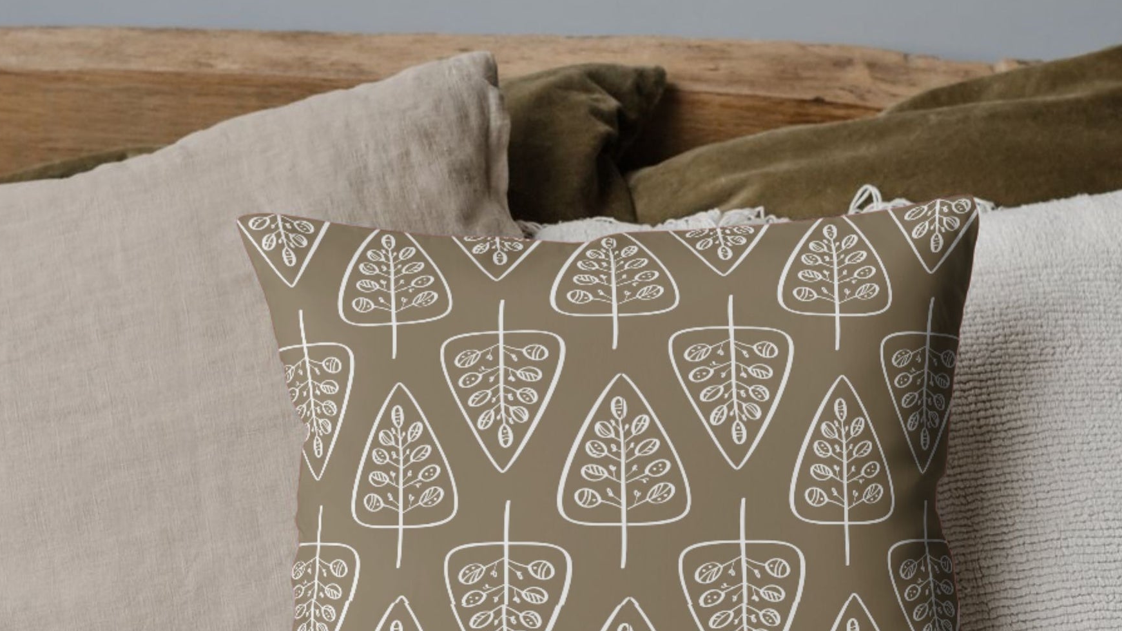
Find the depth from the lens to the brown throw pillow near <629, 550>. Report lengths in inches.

45.0

